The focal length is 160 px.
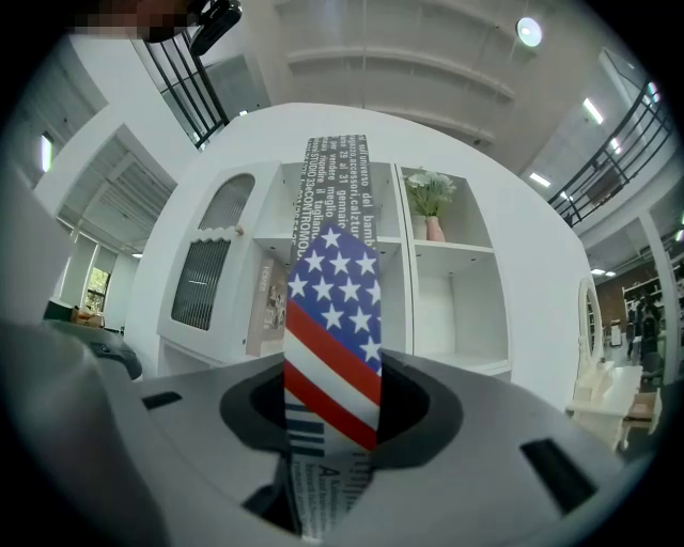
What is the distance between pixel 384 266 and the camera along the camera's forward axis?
1.697 ft

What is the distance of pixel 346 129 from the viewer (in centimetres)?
95.7

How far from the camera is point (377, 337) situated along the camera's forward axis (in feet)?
0.22

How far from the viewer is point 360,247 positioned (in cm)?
8.0

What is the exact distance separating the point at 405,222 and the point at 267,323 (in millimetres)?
460

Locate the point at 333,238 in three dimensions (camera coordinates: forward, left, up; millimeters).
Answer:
(82, 4, 16)

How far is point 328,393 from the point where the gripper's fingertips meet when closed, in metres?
0.04

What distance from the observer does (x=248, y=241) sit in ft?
1.24

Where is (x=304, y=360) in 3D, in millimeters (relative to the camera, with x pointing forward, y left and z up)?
(66, 17, -40)

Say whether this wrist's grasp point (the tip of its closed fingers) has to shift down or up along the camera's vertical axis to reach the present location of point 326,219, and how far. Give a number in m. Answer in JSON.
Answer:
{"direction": "up", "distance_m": 0.081}

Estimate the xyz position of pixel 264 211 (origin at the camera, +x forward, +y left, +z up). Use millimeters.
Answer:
(437, 231, 178)

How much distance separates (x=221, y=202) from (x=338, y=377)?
61.5 centimetres

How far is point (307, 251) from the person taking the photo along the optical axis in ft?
0.27

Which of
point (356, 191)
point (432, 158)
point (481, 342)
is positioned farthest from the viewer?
point (432, 158)

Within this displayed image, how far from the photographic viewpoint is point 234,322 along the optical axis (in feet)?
1.07

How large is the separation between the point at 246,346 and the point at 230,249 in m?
0.26

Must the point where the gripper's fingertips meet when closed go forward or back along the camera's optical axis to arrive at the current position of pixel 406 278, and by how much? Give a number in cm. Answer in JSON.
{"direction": "forward", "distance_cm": 23.6}

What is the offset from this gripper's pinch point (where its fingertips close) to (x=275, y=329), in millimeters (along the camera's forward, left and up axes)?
(351, 198, -127)

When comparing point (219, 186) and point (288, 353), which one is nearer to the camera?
point (288, 353)

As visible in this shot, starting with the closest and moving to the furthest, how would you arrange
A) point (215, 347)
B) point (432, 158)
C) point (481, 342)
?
point (215, 347), point (481, 342), point (432, 158)

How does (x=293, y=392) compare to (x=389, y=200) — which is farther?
(x=389, y=200)

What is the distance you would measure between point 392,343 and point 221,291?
17.43 inches

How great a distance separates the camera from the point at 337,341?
0.07m

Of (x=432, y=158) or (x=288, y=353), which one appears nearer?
(x=288, y=353)

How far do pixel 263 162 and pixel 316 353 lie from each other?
66.7 centimetres

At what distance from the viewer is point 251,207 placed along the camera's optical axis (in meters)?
0.41

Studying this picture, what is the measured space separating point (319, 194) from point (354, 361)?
0.299ft
